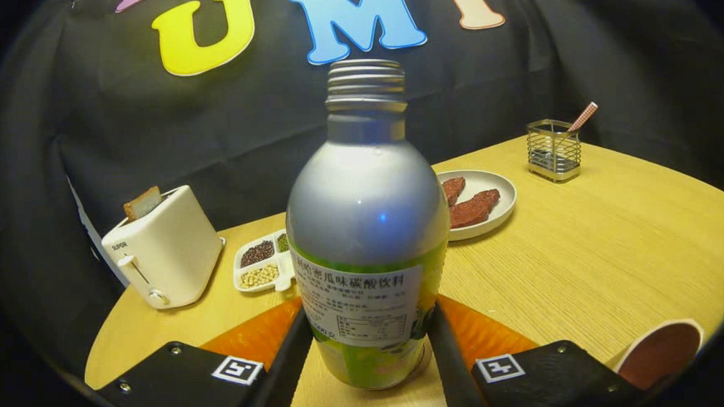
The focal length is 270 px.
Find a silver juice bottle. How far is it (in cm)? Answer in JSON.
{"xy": [367, 214], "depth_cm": 7.9}
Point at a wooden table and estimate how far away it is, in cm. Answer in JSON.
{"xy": [596, 247], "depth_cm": 25.0}
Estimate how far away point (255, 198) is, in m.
0.64
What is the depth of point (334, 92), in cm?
8.5
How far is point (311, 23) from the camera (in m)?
0.56
